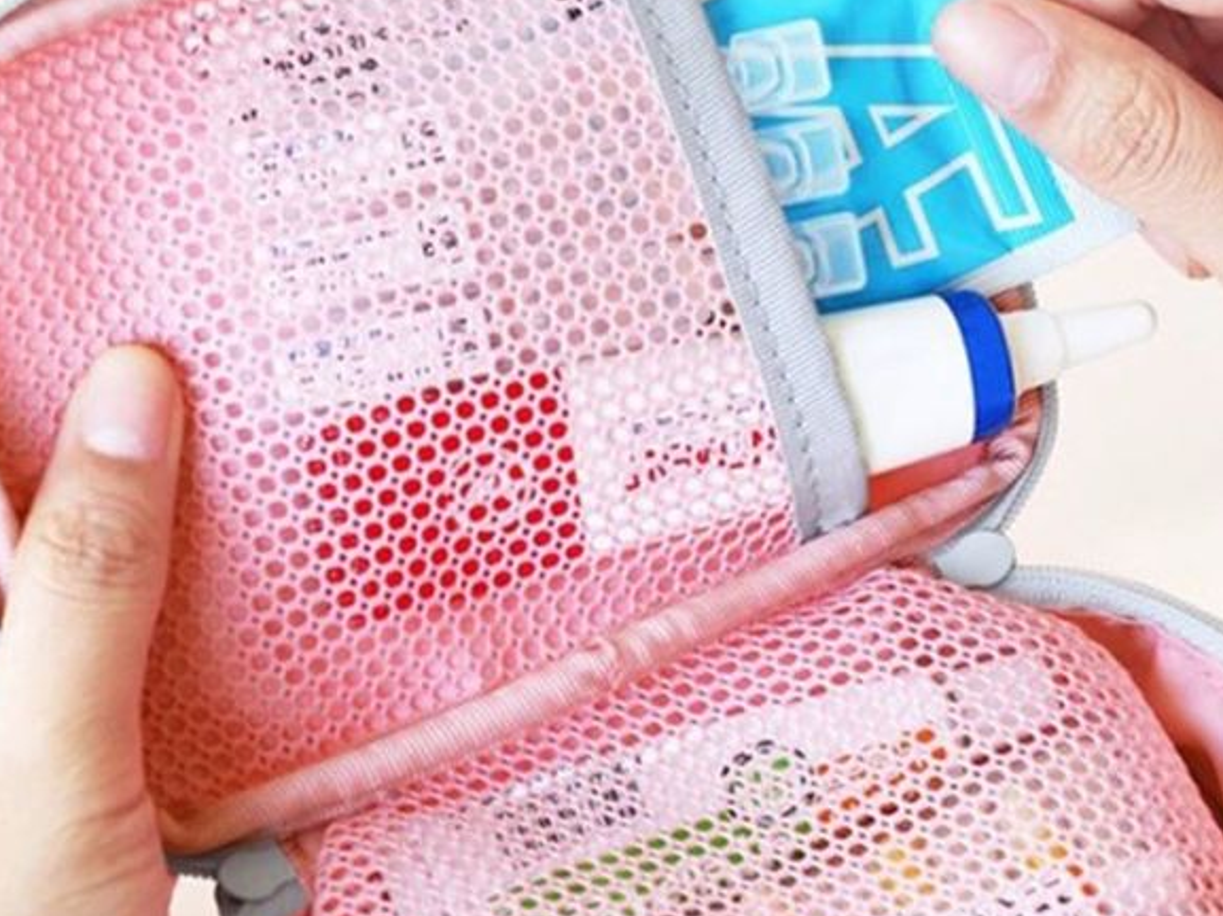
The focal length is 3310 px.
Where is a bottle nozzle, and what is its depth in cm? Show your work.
Position in the image: (1071, 338)
Edges: (1009, 353), (1154, 316)
Size in pixels = sqrt((1154 - 1009)^2 + (353 - 316)^2) = 150 px
True size: about 1.9 cm
Distance = focal length * true size / size in pixels = 3310 * 1.9 / 150 = 41.9 cm
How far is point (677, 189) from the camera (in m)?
0.41
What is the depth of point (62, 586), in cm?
38.0
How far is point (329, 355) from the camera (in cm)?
39.6
